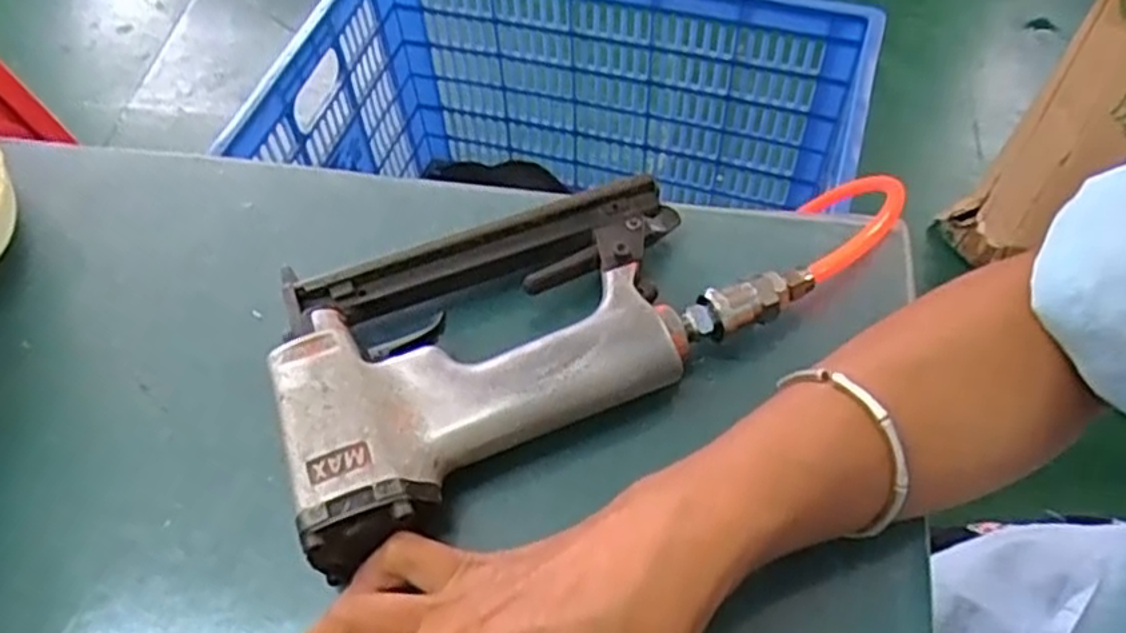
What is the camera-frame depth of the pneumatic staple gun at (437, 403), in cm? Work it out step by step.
Edges: (282, 432), (682, 324)
Real span across the line of sight ≈ 17.6 cm
Apparent span = √((682 − 282)² + (432 − 324)²) = 414 px
Focal length ≈ 850 px
Distance = focal length × real span ÷ apparent span = 850 × 17.6 ÷ 414 = 36.1 cm
